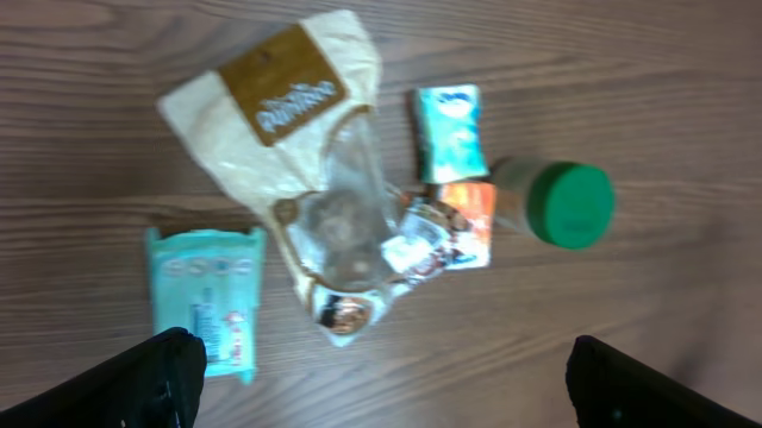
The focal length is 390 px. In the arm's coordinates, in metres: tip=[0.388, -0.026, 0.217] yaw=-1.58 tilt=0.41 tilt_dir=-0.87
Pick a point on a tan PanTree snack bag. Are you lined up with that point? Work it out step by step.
Tan PanTree snack bag: pixel (268, 118)
Where the gripper would land: (293, 208)
Error right in the picture ≈ -0.017 m
Error up in the picture ≈ 0.066 m
Picture right, in the arm's axes = (cos(yaw), sin(yaw)) = (cos(-1.58), sin(-1.58)) = (-0.009, -1.000)
Picture up, in the arm's axes = (-sin(yaw), cos(yaw)) = (1.000, -0.009)
Move = error right · picture right + error up · picture up = -0.017 · (-0.009, -1.000) + 0.066 · (1.000, -0.009) = (0.066, 0.016) m
New position = tip + move = (0.388, -0.026) + (0.066, 0.016) = (0.454, -0.010) m
Distance to move = √(0.066² + 0.016²) = 0.068 m
Lined up (within 0.02 m)? 0.068 ≥ 0.02, so no
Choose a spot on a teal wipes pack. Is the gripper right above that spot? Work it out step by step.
Teal wipes pack: pixel (205, 260)
Where the gripper would land: (293, 208)
Error right in the picture ≈ -0.064 m
Error up in the picture ≈ -0.034 m
Picture right, in the arm's axes = (cos(yaw), sin(yaw)) = (cos(-1.58), sin(-1.58)) = (-0.009, -1.000)
Picture up, in the arm's axes = (-sin(yaw), cos(yaw)) = (1.000, -0.009)
Move = error right · picture right + error up · picture up = -0.064 · (-0.009, -1.000) + (-0.034) · (1.000, -0.009) = (-0.033, 0.064) m
New position = tip + move = (0.388, -0.026) + (-0.033, 0.064) = (0.355, 0.038) m
Distance to move = √((-0.033)² + 0.064²) = 0.072 m
Lined up (within 0.02 m)? 0.072 ≥ 0.02, so no
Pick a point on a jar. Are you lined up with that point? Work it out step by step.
Jar: pixel (554, 206)
Where the gripper would land: (293, 208)
Error right in the picture ≈ 0.179 m
Error up in the picture ≈ 0.006 m
Picture right, in the arm's axes = (cos(yaw), sin(yaw)) = (cos(-1.58), sin(-1.58)) = (-0.009, -1.000)
Picture up, in the arm's axes = (-sin(yaw), cos(yaw)) = (1.000, -0.009)
Move = error right · picture right + error up · picture up = 0.179 · (-0.009, -1.000) + 0.006 · (1.000, -0.009) = (0.004, -0.179) m
New position = tip + move = (0.388, -0.026) + (0.004, -0.179) = (0.392, -0.205) m
Distance to move = √(0.004² + (-0.179)²) = 0.179 m
Lined up (within 0.02 m)? 0.179 ≥ 0.02, so no
